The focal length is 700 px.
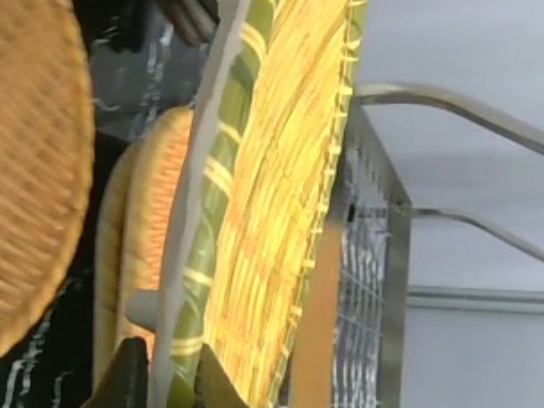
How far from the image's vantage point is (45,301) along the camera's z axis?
0.266 metres

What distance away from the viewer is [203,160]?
0.105m

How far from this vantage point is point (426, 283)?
3.742 ft

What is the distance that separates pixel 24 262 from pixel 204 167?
7.04 inches

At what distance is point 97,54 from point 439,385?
86.8cm

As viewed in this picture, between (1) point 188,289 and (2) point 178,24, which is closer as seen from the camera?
(1) point 188,289

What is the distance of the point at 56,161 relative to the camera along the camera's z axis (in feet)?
0.915

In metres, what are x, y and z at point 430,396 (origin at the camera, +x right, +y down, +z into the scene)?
(0.236, 0.290, 1.061)

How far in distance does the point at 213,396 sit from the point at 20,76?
0.198 m

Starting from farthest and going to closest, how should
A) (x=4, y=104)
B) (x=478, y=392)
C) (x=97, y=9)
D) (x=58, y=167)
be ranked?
(x=478, y=392) > (x=97, y=9) > (x=58, y=167) > (x=4, y=104)

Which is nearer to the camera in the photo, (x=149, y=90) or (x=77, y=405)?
(x=77, y=405)

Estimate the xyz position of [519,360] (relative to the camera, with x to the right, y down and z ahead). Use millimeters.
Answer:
(363, 233, 1062)

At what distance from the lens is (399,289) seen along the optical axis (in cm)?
85.5

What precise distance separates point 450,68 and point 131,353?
0.668m

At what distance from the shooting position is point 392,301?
851 millimetres

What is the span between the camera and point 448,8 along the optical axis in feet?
2.223

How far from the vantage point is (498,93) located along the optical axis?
0.759 m

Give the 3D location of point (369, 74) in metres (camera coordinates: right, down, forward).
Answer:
(0.100, -0.135, 0.770)

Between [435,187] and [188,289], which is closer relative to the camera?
[188,289]

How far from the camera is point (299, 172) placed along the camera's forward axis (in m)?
0.237

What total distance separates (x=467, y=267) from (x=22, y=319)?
907 millimetres

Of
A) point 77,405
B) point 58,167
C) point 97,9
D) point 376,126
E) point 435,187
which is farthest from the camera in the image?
point 435,187

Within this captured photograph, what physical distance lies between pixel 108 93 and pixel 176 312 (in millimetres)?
273
